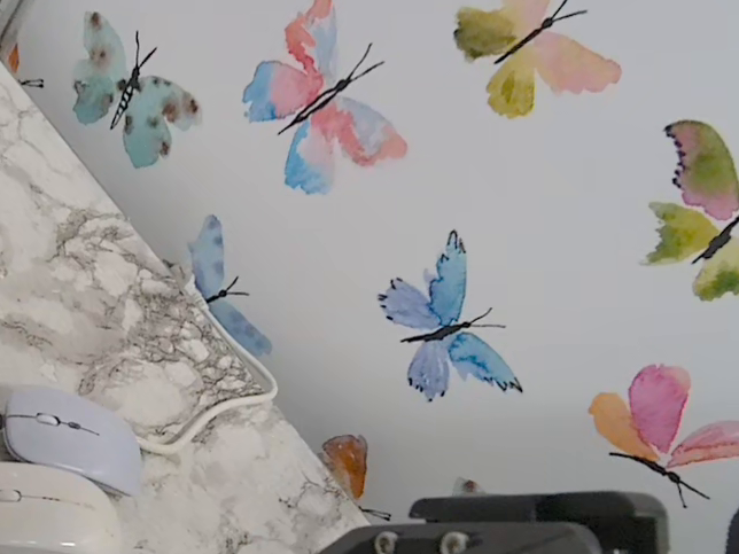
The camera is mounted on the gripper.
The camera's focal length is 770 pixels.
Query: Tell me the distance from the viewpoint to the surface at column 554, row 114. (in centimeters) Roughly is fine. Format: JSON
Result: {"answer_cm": 69}
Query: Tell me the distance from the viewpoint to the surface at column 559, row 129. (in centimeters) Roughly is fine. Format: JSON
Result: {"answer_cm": 69}
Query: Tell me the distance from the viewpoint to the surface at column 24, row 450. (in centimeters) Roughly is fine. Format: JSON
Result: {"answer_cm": 44}
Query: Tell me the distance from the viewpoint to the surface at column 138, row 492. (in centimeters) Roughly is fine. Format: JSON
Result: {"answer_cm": 52}
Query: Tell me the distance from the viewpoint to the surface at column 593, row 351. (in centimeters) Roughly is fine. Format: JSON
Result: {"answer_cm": 72}
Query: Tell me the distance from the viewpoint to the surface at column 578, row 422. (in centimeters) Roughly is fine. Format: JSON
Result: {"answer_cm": 74}
